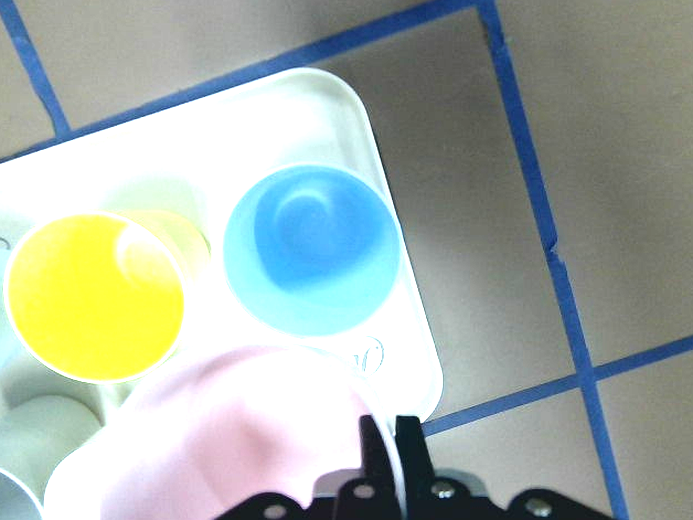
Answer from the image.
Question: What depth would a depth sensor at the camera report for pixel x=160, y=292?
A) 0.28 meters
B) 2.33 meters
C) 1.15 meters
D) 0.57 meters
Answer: A

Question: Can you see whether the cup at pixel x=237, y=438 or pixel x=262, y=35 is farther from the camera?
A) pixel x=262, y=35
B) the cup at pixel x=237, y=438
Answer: A

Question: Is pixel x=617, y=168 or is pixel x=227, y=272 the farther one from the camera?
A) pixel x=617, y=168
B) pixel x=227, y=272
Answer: A

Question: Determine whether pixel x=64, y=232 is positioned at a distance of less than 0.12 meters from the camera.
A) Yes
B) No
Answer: B

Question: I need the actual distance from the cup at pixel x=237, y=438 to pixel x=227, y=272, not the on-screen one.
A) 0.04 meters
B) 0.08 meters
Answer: B

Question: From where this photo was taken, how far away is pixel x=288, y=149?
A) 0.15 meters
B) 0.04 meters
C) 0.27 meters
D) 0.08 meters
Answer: C

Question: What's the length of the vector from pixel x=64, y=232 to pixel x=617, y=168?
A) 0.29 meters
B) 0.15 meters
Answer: A

